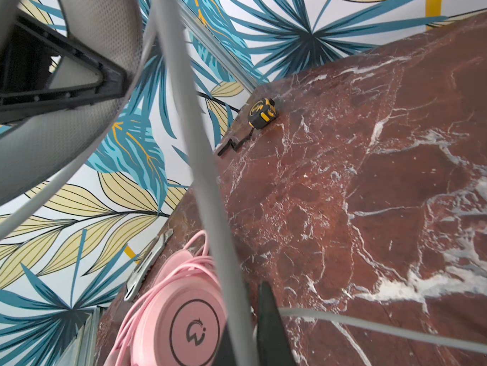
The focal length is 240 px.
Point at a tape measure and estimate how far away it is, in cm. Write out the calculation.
Position in the image: (263, 113)
Opposite edges: (249, 122), (274, 104)
Apparent size = √((274 − 249)² + (122 − 104)²) = 31 px
Real size ≈ 6.4 cm
Depth = focal length × real size / apparent size = 240 × 6.4 / 31 = 49.5 cm
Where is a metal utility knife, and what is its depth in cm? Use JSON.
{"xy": [138, 275], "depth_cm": 51.6}
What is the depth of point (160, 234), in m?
0.606
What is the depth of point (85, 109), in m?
0.151
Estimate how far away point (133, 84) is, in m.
0.161
